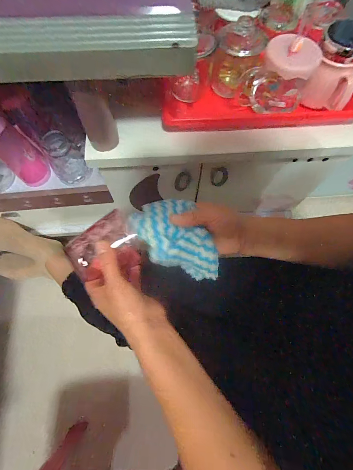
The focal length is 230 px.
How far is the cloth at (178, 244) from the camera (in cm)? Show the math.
Edge pixels: (130, 230), (208, 231)
True size ≈ 10.9 cm
Size in the image = sqrt((208 - 130)^2 + (231 - 230)^2) = 78 px
Depth = focal length * true size / size in the image = 230 * 10.9 / 78 = 32.1 cm
